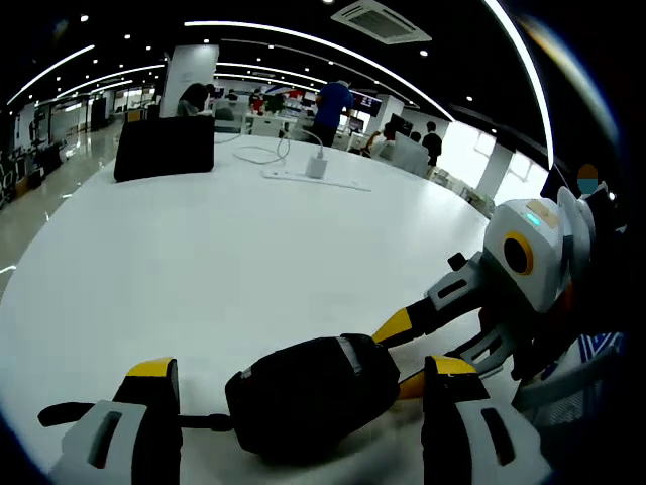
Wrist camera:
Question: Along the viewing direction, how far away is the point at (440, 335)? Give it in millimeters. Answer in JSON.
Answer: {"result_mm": 210}

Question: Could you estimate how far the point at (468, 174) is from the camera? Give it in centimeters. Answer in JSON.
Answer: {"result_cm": 414.6}

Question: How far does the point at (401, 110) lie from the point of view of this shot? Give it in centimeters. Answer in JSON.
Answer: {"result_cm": 487.9}

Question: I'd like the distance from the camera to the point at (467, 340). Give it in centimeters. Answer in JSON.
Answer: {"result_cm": 21.4}

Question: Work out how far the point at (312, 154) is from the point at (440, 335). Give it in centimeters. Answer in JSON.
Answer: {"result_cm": 75.6}

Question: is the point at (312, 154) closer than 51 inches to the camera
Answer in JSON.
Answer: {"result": true}

